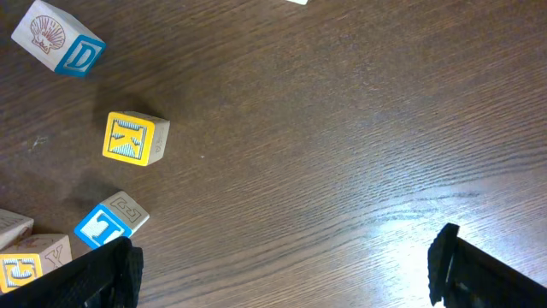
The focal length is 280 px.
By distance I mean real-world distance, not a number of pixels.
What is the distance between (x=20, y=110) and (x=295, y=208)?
220 mm

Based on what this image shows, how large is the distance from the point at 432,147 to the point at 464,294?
166 millimetres

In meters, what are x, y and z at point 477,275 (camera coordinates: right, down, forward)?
(0.053, 0.032, 0.071)

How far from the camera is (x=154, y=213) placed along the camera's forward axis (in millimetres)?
220

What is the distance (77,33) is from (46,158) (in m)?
0.103

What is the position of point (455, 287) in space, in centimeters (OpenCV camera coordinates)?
(5.4, 3.9, 8.0)

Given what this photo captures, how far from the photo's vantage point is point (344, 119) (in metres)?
0.212

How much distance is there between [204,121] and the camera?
210 mm

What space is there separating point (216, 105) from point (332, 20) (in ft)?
0.343

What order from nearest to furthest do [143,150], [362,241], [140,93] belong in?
[143,150] < [140,93] < [362,241]

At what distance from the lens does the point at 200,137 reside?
212 mm

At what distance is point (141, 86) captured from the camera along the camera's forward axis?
8.03 inches

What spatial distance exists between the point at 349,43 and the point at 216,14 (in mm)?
98

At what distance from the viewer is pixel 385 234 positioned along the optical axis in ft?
0.752

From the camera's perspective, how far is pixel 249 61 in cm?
20.4

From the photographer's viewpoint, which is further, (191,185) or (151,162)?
(191,185)

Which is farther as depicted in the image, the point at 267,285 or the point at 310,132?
the point at 267,285

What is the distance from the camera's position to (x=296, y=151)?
21.5cm

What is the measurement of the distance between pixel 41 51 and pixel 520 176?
0.359 meters

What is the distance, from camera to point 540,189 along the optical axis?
22.7 centimetres

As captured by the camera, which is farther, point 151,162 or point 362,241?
point 362,241

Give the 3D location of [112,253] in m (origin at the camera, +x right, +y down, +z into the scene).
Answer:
(-0.046, 0.029, 0.080)

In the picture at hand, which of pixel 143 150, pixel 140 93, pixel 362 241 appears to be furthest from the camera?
pixel 362 241
